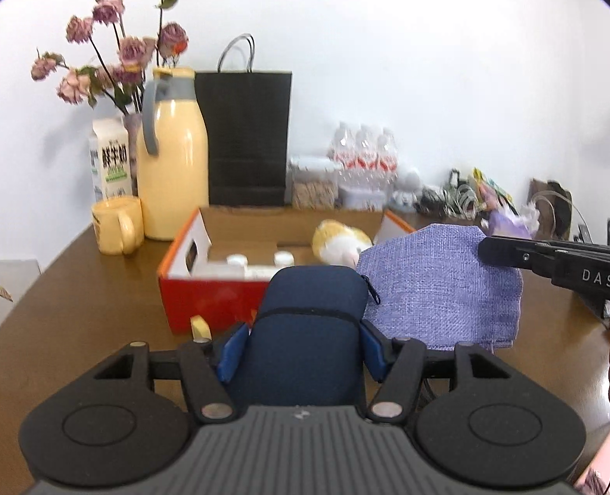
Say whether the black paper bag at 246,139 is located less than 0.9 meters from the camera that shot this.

yes

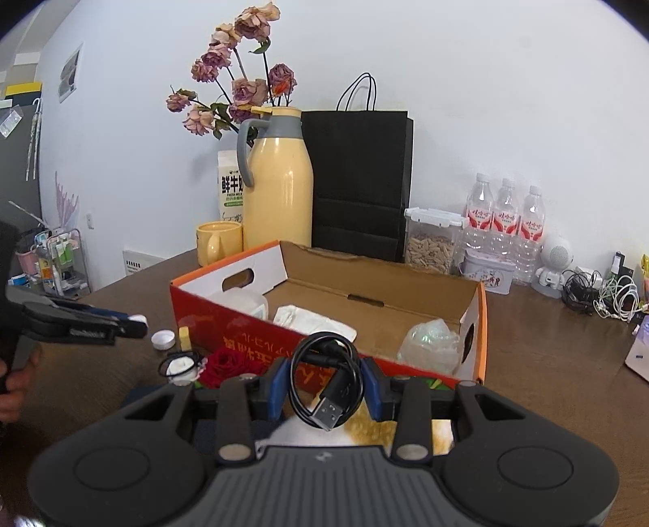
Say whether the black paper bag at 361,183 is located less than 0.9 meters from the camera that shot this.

yes

